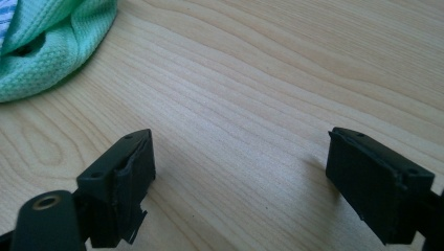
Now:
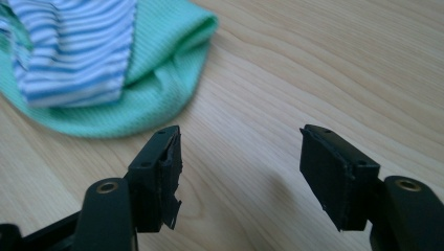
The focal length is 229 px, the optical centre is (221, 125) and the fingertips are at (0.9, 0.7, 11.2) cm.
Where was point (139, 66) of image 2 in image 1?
[24, 29]
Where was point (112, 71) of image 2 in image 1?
out of view
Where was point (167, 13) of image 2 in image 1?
out of view
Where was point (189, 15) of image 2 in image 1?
out of view
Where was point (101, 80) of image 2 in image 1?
out of view
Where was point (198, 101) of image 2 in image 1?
[97, 65]
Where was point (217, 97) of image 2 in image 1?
[118, 60]
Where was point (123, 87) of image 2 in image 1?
[6, 52]
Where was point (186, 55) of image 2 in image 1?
[87, 21]
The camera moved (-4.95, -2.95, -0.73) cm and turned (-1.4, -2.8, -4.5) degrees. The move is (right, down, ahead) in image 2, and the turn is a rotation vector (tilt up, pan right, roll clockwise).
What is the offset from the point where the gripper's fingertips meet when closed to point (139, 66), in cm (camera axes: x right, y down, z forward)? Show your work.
Match in image 1: (24, 29)
Lens distortion: small
With the camera's turn undone = (24, 29) rotated by (1.4, 2.8, 4.5) degrees = (49, 12)
Shift in x = 49 − 139 = -90 px
Pixels from centre = 49 − 221 = -172 px
Depth = (focal length × move right − pixels from centre × move ahead) / shift = (229 × (-4.95) − (-172) × (-0.73)) / (-90) = (-1133.55 − 125.56) / (-90) = -1259.11 / (-90) = 14.0 cm
Right of the camera = (x − centre x) × depth / focal length = (139 − 221) × 14.0 / 229 = -5.0 cm
Down from the camera = (y − centre y) × depth / focal length = (66 − 125) × 14.0 / 229 = -3.6 cm
From the fingertips = (right, down, depth) − fingertips = (-5.0, -3.6, 14.0) − (0.9, 0.7, 11.2) = (-5.9, -4.3, 2.8) cm
Would the fingertips close on that exact spot? no
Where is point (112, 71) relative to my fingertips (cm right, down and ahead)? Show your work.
Match in image 1: out of view, so can't triangulate
Depth ≈ 13.3 cm
Right of the camera = (x − centre x) × depth / focal length = (112 − 221) × 13.3 / 229 = -6.3 cm
Down from the camera = (y − centre y) × depth / focal length = (71 − 125) × 13.3 / 229 = -3.1 cm
From the fingertips = (right, down, depth) − fingertips = (-6.3, -3.1, 13.3) − (0.9, 0.7, 11.2) = (-7.2, -3.8, 2.1) cm
Would the fingertips close on that exact spot? no
